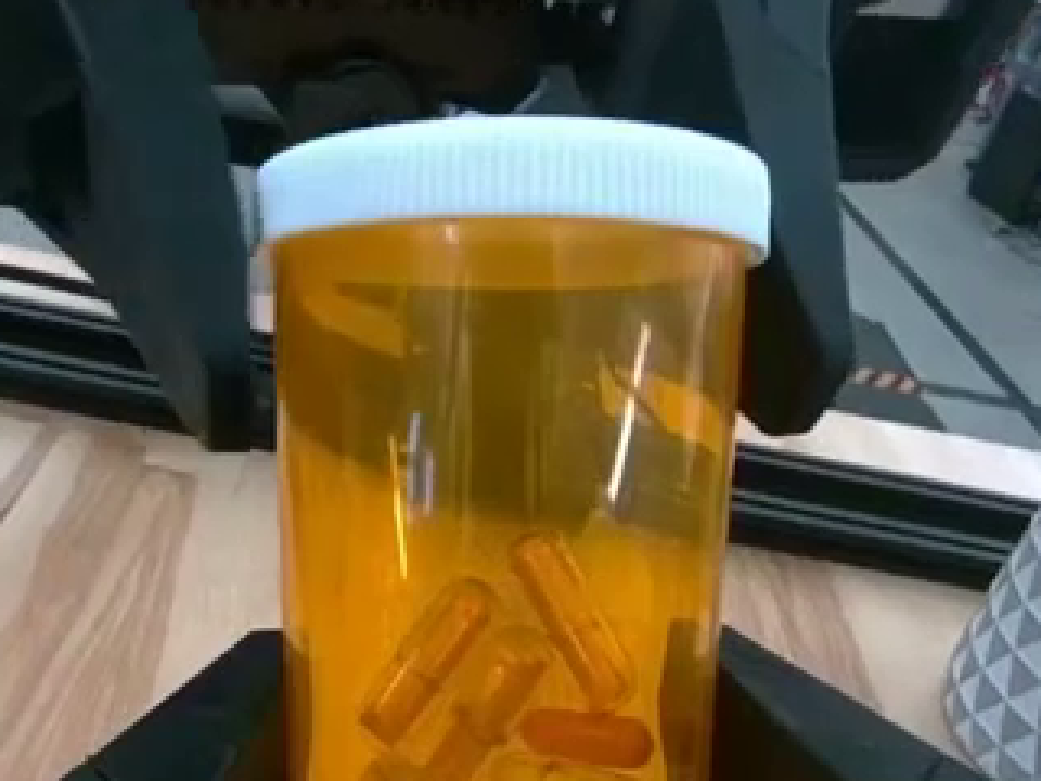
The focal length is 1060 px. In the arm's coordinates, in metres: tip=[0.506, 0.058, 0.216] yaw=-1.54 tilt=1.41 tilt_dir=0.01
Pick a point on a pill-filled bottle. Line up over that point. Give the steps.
Pill-filled bottle: pixel (509, 571)
Spot straight below the gripper: (477, 671)
Error right in the image: about -0.004 m
Error up in the image: about -0.017 m (measured in the arm's xy plane; from this camera angle, the point appears above the landing spot)
Image right, in the arm's axes = (cos(yaw), sin(yaw)) = (cos(-1.54), sin(-1.54)) = (0.031, -1.000)
Image up, in the arm's axes = (-sin(yaw), cos(yaw)) = (1.000, 0.031)
Move = error right * image right + error up * image up = -0.004 * (0.031, -1.000) + (-0.017) * (1.000, 0.031) = (-0.017, 0.003) m
Goal = tip + move = (0.506, 0.058) + (-0.017, 0.003) = (0.489, 0.061) m
Distance to move = sqrt((-0.017)^2 + 0.003^2) = 0.017 m
Lined up before moving (within 0.02 m)? 0.017 < 0.02, so yes
